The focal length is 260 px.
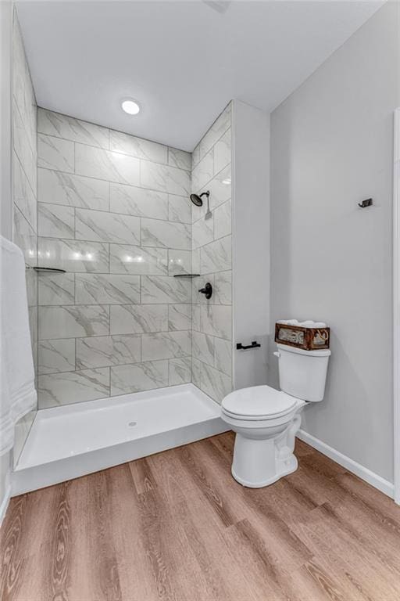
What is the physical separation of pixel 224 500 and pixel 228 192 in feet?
6.77

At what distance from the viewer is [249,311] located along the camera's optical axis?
212 centimetres

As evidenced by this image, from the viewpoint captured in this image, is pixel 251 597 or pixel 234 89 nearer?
pixel 251 597

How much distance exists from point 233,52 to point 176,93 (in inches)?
19.9

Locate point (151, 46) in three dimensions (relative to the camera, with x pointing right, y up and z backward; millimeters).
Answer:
(-299, 1575, -1624)

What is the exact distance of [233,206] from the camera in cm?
206

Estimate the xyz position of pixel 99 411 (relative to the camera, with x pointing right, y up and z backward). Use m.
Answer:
(-0.88, -0.97, -2.29)

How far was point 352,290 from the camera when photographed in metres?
1.55

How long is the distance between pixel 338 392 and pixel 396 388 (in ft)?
1.21

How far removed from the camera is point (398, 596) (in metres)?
0.92

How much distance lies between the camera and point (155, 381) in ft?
8.49

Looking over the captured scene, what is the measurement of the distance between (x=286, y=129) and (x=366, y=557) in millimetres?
2560

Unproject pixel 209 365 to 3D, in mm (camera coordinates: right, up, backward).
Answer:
(90, -597, -2422)

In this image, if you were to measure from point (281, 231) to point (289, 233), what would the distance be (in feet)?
0.30

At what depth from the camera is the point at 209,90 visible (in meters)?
1.97

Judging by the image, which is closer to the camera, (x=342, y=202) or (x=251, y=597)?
(x=251, y=597)

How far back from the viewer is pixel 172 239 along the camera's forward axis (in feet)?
8.75

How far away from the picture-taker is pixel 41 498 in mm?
1397

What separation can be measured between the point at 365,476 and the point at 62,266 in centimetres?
257

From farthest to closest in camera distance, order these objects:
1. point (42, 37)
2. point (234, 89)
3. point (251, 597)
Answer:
1. point (234, 89)
2. point (42, 37)
3. point (251, 597)

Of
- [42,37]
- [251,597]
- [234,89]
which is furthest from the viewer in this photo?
[234,89]

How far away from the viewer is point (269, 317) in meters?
2.21

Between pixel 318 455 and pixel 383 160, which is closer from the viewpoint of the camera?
pixel 383 160
